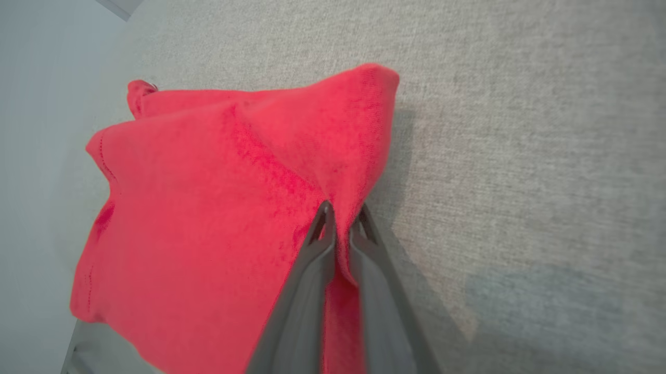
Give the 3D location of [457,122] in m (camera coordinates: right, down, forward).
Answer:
(0.051, -0.026, 0.103)

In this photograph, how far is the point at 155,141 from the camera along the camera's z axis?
0.566 feet

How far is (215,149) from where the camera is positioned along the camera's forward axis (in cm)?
15.3

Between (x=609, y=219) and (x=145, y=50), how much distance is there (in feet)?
1.36

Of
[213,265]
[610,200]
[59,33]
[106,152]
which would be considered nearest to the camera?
[610,200]

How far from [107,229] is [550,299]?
287 mm

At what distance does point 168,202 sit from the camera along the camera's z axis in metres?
0.17

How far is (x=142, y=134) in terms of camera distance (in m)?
0.18

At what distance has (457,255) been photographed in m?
0.09

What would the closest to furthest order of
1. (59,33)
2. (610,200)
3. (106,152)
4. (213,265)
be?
(610,200) → (213,265) → (106,152) → (59,33)

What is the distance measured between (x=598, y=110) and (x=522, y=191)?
36 mm

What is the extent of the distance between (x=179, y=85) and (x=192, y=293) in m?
0.18

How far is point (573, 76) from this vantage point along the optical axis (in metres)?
0.09

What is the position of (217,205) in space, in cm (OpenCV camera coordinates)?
(-6.8, 1.2, 15.3)

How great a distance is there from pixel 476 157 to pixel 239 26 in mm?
202

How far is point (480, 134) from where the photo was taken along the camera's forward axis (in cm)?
9.8

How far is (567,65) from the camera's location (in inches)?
3.49

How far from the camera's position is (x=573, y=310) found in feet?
0.25

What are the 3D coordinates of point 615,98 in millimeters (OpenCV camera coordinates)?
(95, -29, 80)

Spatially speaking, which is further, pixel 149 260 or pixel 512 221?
pixel 149 260

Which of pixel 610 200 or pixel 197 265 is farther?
pixel 197 265

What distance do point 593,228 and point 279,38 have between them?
0.618 ft

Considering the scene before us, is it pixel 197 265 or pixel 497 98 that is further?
pixel 197 265
